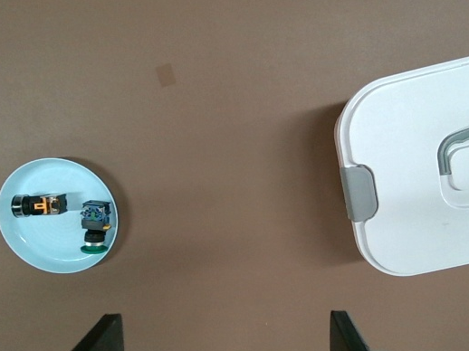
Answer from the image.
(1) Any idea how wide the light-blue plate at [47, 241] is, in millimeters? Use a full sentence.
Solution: Side to side, the width of the light-blue plate at [47, 241] is about 184 mm.
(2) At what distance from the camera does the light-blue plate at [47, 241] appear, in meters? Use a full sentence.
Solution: The light-blue plate at [47, 241] sits 0.561 m from the camera.
